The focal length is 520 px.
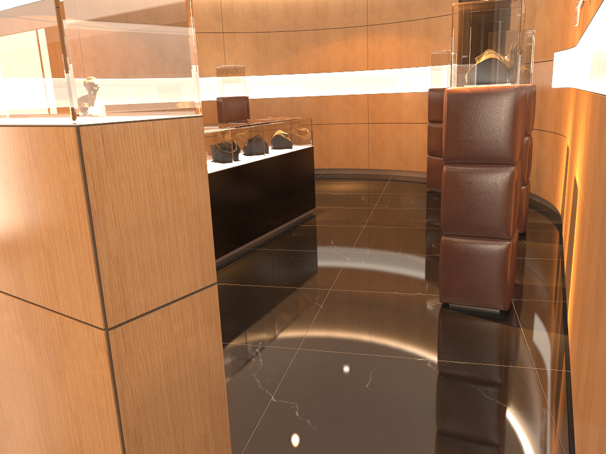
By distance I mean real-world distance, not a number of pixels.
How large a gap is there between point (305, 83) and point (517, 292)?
264 inches

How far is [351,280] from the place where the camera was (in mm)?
4300

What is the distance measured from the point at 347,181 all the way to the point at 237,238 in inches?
170

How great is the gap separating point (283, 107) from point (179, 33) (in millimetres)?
8495

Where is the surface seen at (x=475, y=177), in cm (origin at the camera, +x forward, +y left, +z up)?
(338, -111, 32)

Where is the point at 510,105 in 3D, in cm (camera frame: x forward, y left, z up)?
(319, -126, 74)

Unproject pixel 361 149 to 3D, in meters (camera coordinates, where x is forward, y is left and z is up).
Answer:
(9.66, -1.08, 1.42)

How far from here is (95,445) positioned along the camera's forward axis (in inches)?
59.4

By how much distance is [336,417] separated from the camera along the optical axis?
8.20ft

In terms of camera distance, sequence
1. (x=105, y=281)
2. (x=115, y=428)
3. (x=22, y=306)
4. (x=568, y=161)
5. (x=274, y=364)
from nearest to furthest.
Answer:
(x=105, y=281), (x=115, y=428), (x=22, y=306), (x=274, y=364), (x=568, y=161)

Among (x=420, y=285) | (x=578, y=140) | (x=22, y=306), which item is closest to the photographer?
(x=22, y=306)

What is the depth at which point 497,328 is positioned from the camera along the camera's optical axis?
3.34 meters

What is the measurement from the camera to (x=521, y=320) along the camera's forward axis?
3439mm

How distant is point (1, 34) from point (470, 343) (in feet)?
9.24

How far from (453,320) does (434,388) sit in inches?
34.0

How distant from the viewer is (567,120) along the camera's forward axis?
5.54 meters

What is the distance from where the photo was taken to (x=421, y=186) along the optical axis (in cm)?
831

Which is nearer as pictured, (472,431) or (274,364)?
(472,431)

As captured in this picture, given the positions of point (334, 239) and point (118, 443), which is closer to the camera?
point (118, 443)

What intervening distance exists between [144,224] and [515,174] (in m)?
2.60

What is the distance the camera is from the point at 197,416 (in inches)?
64.7

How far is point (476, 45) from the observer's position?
3.22 meters
